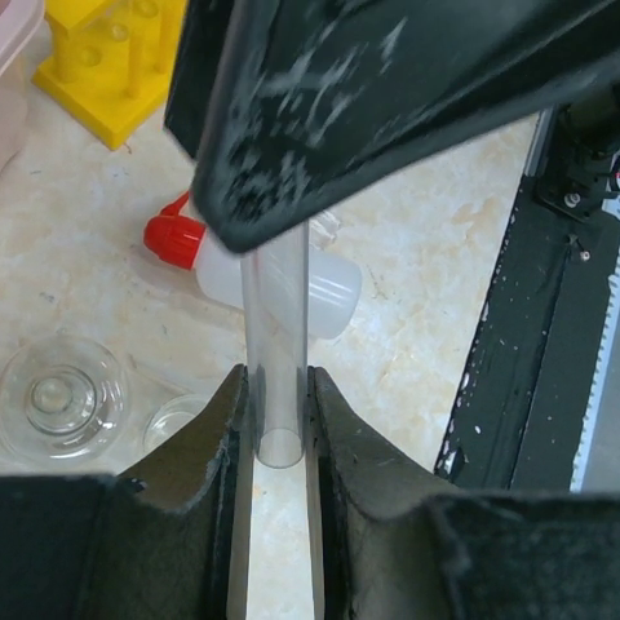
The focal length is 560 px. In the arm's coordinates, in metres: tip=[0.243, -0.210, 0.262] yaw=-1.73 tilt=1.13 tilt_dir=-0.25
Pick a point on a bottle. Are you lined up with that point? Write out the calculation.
Bottle: pixel (177, 239)
Spot straight below the gripper: (280, 382)
Gap right in the picture ≈ -0.026 m
Gap up in the picture ≈ 0.118 m
Picture right, in the arm's axes = (cos(yaw), sin(yaw)) = (cos(-1.73), sin(-1.73)) = (-0.159, -0.987)
Picture up, in the arm's axes = (-sin(yaw), cos(yaw)) = (0.987, -0.159)
Move = gap right × picture right + gap up × picture up = -0.026 × (-0.159, -0.987) + 0.118 × (0.987, -0.159) = (0.121, 0.007) m
Target = tip + move = (0.243, -0.210) + (0.121, 0.007) = (0.364, -0.203) m
Distance to move = √(0.121² + 0.007²) = 0.121 m
Lined up (within 0.02 m)? 0.121 ≥ 0.02, so no
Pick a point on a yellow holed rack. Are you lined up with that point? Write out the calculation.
Yellow holed rack: pixel (105, 74)
Spot straight below the gripper: (280, 382)
Gap right in the picture ≈ -0.086 m
Gap up in the picture ≈ 0.251 m
Picture right, in the arm's axes = (cos(yaw), sin(yaw)) = (cos(-1.73), sin(-1.73)) = (-0.159, -0.987)
Picture up, in the arm's axes = (-sin(yaw), cos(yaw)) = (0.987, -0.159)
Move = gap right × picture right + gap up × picture up = -0.086 × (-0.159, -0.987) + 0.251 × (0.987, -0.159) = (0.261, 0.045) m
Target = tip + move = (0.243, -0.210) + (0.261, 0.045) = (0.504, -0.165) m
Distance to move = √(0.261² + 0.045²) = 0.265 m
Lined up (within 0.02 m)? 0.265 ≥ 0.02, so no
